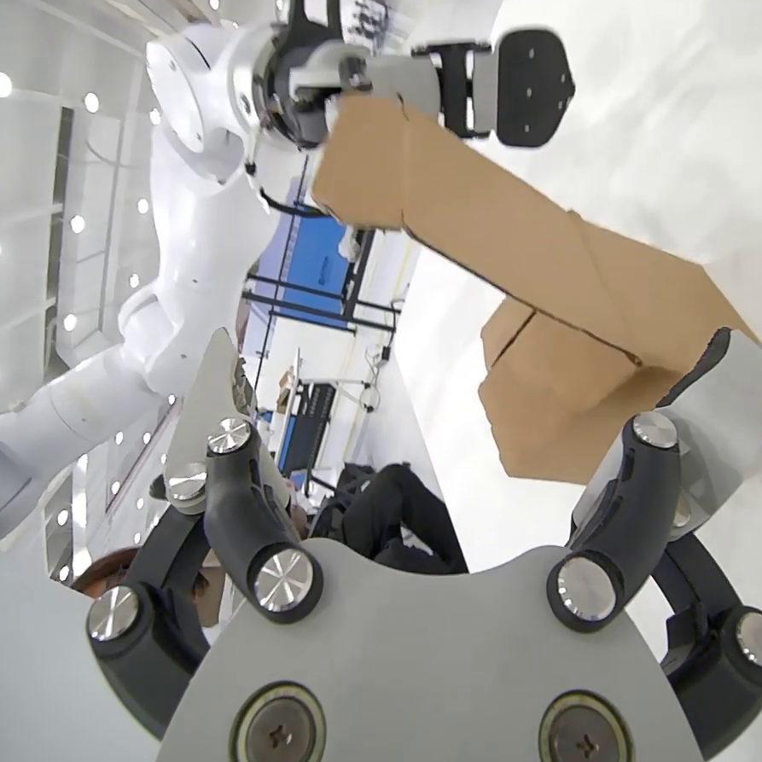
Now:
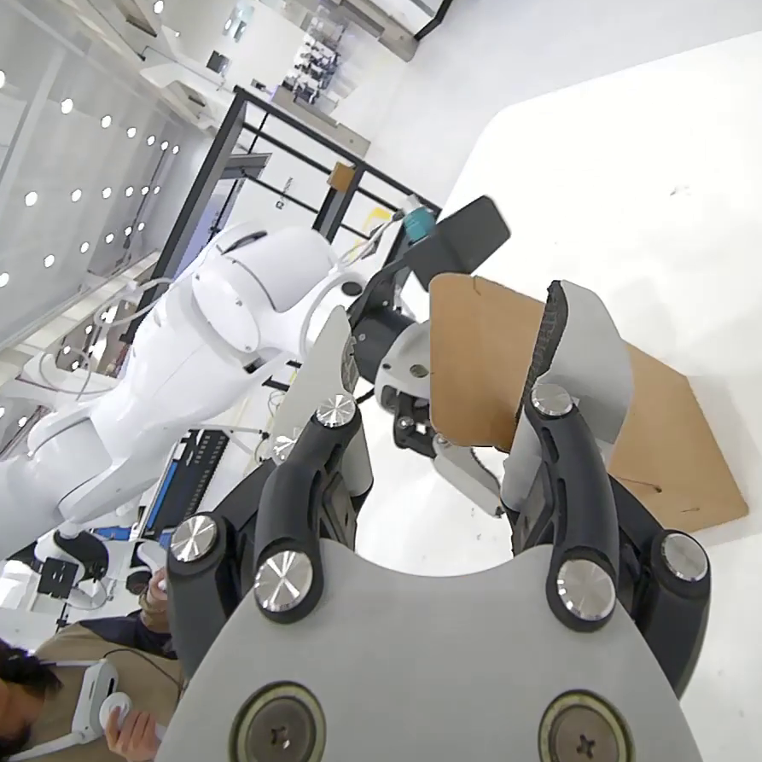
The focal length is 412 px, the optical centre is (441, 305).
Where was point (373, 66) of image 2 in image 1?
[423, 9]
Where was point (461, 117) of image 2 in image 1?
hidden
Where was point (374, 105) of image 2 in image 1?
hidden
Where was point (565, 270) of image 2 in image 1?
hidden
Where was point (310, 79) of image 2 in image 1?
[361, 39]
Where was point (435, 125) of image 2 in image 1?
hidden
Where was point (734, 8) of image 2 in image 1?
out of view
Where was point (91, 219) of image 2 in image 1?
hidden
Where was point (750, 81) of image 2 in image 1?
out of view
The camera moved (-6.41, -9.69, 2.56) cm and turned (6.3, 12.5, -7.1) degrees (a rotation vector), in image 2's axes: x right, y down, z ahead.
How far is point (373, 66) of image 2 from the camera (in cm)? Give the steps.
Same point in image 1: (423, 9)
Lens distortion: too large to triangulate
Depth ≈ 427.7 cm
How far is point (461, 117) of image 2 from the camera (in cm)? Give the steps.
Same point in image 1: hidden, so can't triangulate
Depth ≈ 258.6 cm
